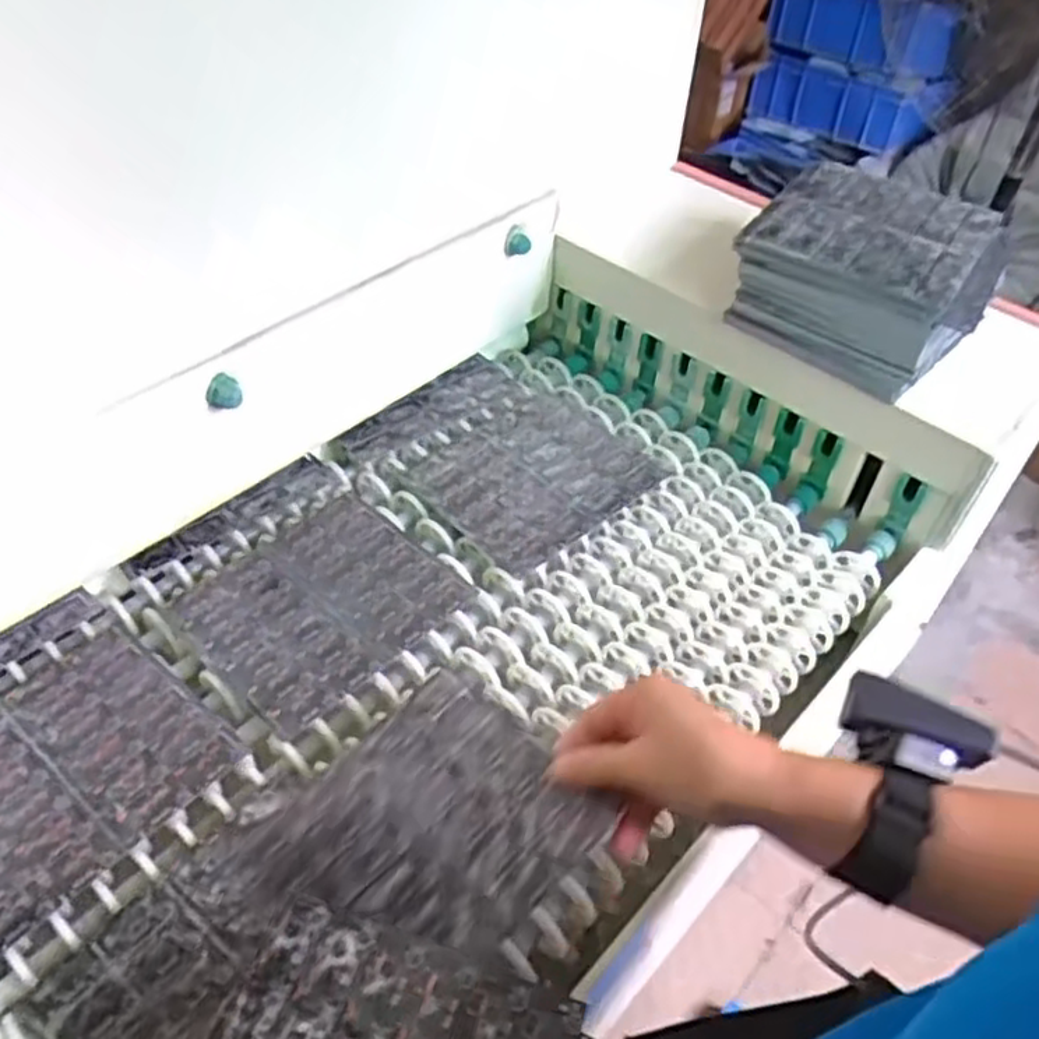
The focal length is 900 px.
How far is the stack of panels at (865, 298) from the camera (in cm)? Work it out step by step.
Edge pixels: (754, 216), (976, 327)
Physical size ≈ 20.4 cm
Size in pixels = √((976 - 754)² + (327 - 216)²) = 248 px
Depth = focal length · physical size / size in pixels = 900 · 20.4 / 248 = 74.0 cm
